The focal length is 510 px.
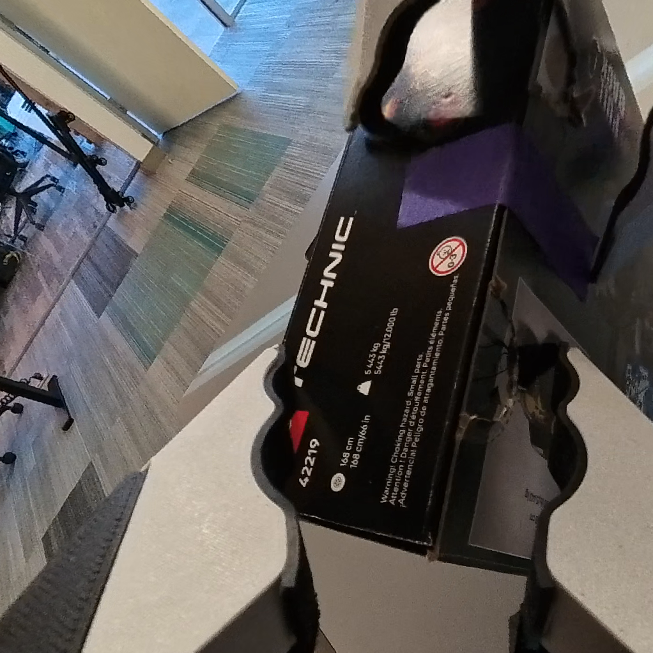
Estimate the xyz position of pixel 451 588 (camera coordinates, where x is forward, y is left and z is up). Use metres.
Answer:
(0.350, -0.095, -0.197)

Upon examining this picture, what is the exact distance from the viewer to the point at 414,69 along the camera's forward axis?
0.570 ft

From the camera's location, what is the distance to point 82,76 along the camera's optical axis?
12.353 feet

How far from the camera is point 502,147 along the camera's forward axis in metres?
0.133

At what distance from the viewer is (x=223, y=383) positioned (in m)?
0.688

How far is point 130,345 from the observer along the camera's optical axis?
9.641ft

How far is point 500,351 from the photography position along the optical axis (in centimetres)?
12.2

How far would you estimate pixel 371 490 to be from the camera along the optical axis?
11.4 cm

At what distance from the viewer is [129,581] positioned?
74mm

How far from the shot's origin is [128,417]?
2.605 m
